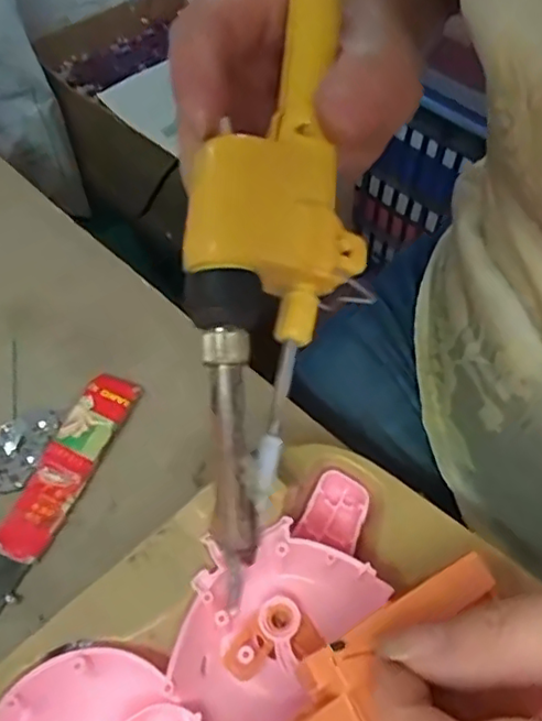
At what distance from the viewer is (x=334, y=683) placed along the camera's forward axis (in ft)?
0.586

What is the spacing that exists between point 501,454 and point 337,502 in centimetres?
11.2

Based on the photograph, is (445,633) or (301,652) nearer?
(445,633)

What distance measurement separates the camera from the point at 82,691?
0.214 metres

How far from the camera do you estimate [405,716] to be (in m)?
0.152

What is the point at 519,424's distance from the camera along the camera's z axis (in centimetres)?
31.3

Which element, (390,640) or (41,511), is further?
(41,511)

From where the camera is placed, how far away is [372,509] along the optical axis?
9.90 inches

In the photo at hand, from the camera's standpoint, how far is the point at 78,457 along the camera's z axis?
28.8cm

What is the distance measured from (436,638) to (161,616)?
8.9 centimetres

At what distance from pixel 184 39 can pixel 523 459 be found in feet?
0.786

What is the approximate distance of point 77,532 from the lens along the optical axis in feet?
0.908

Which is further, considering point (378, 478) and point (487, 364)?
point (487, 364)

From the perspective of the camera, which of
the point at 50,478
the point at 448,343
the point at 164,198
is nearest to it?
the point at 50,478

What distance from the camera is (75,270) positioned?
36.4 cm

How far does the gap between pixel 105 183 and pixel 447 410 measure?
518 mm

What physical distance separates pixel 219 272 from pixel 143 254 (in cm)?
65.2

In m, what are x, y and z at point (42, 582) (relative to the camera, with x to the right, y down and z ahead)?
(-0.087, 0.085, 0.267)

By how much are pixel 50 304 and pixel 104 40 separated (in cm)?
64.2

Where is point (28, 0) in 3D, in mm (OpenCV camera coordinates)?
(-257, -382, 696)

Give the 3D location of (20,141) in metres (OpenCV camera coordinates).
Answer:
(-0.278, -0.245, 0.742)

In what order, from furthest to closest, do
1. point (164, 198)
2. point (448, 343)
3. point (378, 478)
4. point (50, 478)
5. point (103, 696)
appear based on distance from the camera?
point (164, 198) → point (448, 343) → point (50, 478) → point (378, 478) → point (103, 696)

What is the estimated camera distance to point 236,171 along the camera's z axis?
0.162m
